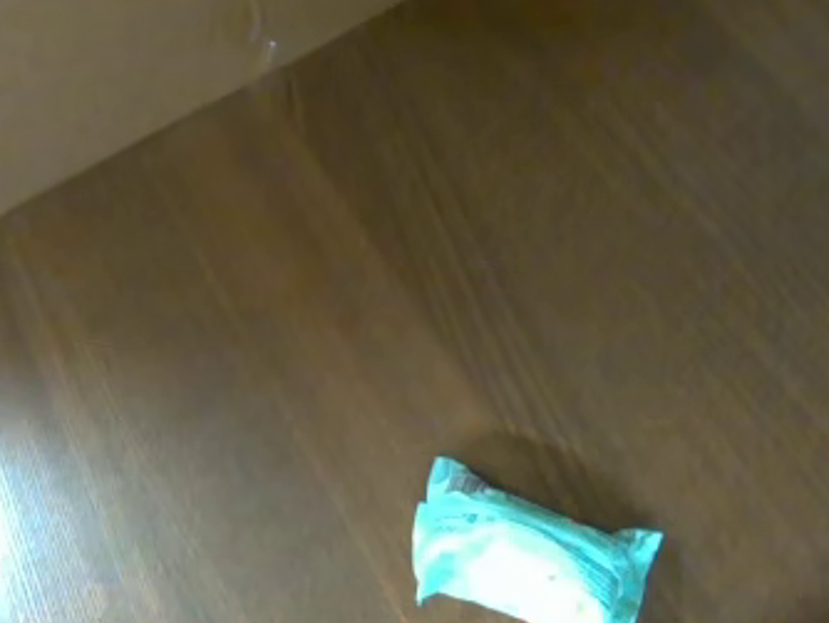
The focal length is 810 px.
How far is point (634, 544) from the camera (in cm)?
40.7
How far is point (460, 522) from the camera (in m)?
0.396
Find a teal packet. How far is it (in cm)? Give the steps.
Location: (512, 559)
Edges: (415, 530), (638, 608)
Apparent size = √((638 − 415)² + (608 − 530)²) = 236 px
Actual size ≈ 11.3 cm
Distance = focal length × actual size ÷ apparent size = 810 × 11.3 ÷ 236 = 38.8 cm
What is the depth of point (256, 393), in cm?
47.5
